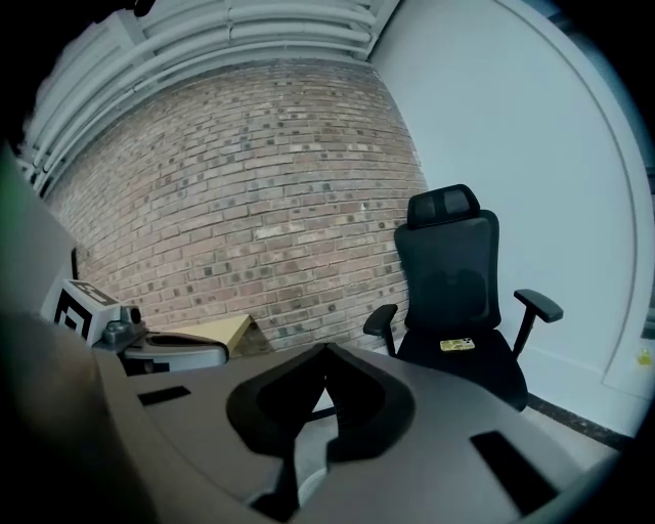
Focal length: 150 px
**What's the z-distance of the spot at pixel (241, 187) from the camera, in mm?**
Depth: 622 mm.

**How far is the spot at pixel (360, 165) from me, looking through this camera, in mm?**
Estimated at 750 mm.

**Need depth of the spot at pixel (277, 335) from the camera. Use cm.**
It's roughly 69.5 cm from the lens.

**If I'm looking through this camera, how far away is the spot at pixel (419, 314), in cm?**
Looks like 71.8 cm.

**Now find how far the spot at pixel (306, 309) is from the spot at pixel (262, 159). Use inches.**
About 30.3 in apart.

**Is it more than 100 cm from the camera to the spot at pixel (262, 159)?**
no

